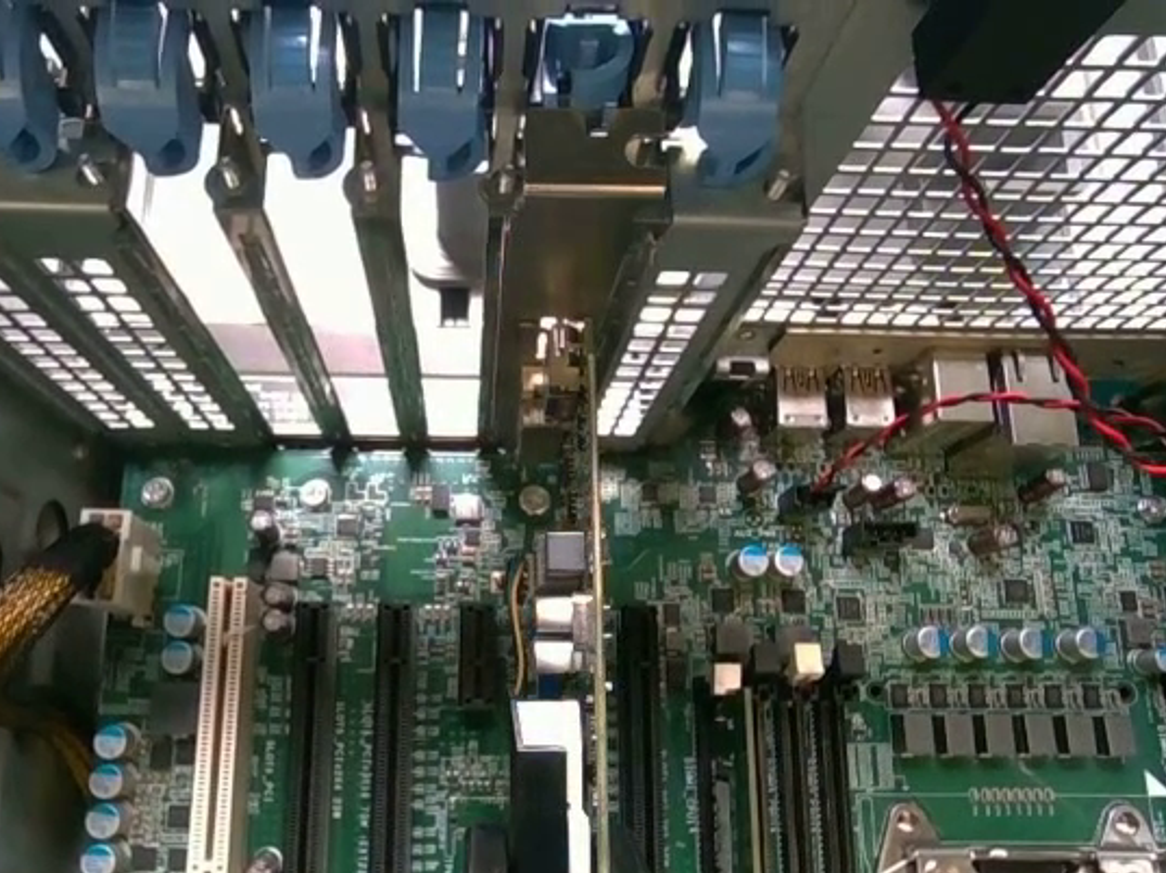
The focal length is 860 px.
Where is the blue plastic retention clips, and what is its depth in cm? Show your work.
Pixel: (446, 77)
Opposite edges: (398, 92), (483, 92)
Apparent span = 483 - 398 = 85 px
True span: about 1.1 cm
Depth = focal length * true span / apparent span = 860 * 1.1 / 85 = 11.1 cm
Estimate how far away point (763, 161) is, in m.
0.123
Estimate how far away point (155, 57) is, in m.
0.110
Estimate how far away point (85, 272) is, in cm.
14.2
